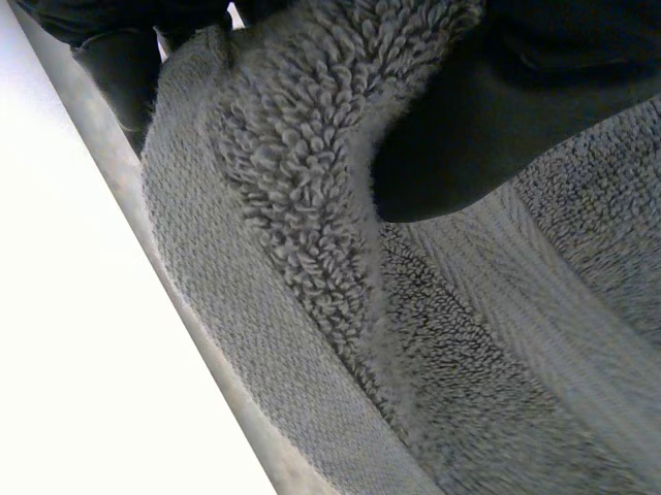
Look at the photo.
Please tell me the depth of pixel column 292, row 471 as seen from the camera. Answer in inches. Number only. 21.6
